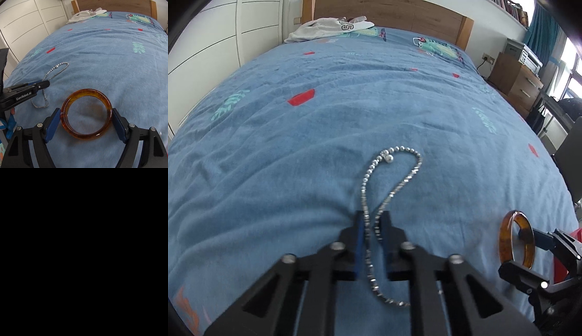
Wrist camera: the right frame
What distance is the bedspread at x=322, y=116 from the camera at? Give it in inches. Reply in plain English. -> The camera is separated from the bedspread at x=322, y=116 by 6.7 in.
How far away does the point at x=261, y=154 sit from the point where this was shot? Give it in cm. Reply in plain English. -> The distance between the lens and the point at x=261, y=154 is 13.0 cm.
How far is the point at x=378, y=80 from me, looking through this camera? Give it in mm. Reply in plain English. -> From the viewpoint of this photo, the point at x=378, y=80 is 262 mm away.
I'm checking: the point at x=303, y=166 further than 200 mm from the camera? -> Nope.
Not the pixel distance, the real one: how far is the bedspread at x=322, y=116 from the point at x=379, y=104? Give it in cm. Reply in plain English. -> Between the bedspread at x=322, y=116 and the point at x=379, y=104, the distance is 8.0 cm.
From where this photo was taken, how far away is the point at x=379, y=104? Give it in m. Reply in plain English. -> Relative to the camera, the point at x=379, y=104 sits at a depth of 0.202 m.
